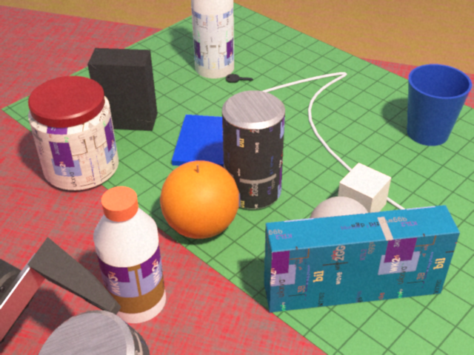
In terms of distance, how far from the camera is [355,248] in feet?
1.941

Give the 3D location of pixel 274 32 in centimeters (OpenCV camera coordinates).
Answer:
(5.9, -22.8, 103.8)

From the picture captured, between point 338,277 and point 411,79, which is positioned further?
point 411,79

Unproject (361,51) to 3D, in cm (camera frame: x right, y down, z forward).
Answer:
(41.9, -42.7, 223.0)

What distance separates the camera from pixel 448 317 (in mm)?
634

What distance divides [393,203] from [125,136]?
346 millimetres

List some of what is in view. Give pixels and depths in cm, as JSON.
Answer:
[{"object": "key", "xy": [236, 78], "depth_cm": 93.7}, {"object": "bottle", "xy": [129, 256], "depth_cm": 57.1}]

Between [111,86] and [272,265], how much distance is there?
345 millimetres

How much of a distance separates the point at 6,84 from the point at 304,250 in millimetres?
562

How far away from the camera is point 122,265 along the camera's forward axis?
57.8 centimetres

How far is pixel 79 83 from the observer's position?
0.746m

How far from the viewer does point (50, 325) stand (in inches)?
24.96

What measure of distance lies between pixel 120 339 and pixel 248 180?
280 mm

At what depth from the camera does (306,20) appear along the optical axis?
2.392 m

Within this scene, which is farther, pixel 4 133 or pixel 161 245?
pixel 4 133

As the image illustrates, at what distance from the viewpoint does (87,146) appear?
72.9 centimetres

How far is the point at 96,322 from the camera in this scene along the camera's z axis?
49.1 cm

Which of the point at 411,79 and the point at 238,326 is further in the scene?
the point at 411,79
